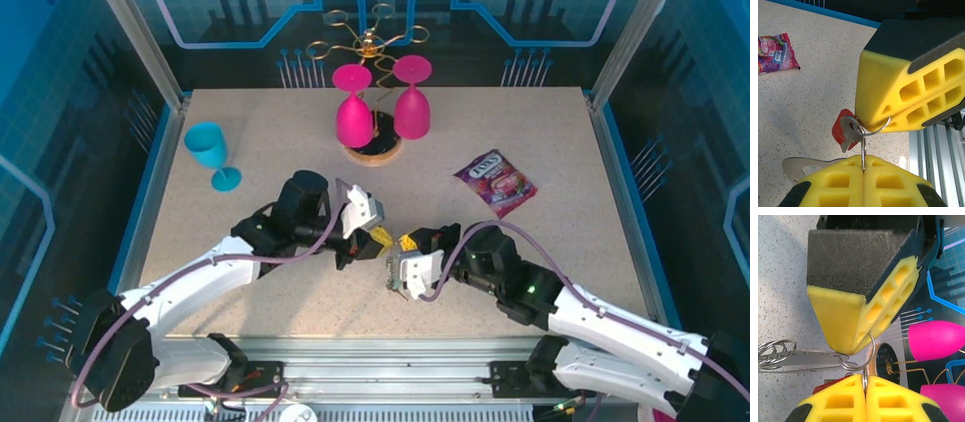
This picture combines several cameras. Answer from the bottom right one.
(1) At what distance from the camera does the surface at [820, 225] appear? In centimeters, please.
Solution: 10.4 centimeters
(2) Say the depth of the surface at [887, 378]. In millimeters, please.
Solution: 494 millimeters
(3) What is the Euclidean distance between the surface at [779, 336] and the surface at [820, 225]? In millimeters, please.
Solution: 226 millimeters
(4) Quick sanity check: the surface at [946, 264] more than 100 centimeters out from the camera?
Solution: No
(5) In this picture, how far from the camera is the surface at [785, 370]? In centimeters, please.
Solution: 27.8 centimeters
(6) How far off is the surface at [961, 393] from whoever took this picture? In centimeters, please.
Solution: 31.0 centimeters
